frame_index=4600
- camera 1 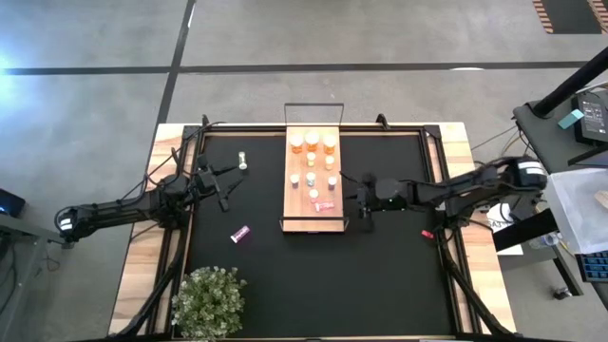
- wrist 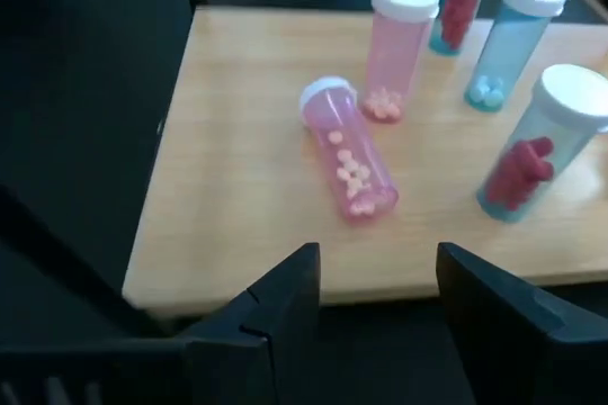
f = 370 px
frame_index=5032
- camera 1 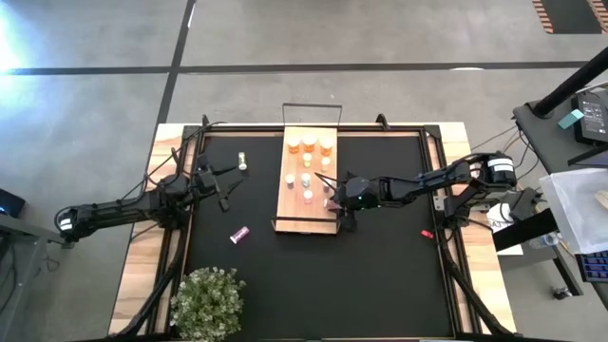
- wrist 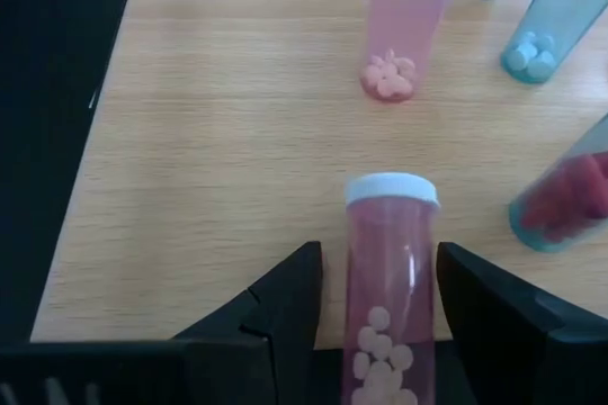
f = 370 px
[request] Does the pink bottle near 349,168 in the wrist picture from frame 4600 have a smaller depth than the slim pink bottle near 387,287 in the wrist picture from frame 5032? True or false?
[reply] false
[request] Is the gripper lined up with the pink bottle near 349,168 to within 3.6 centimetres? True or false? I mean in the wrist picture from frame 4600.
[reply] true
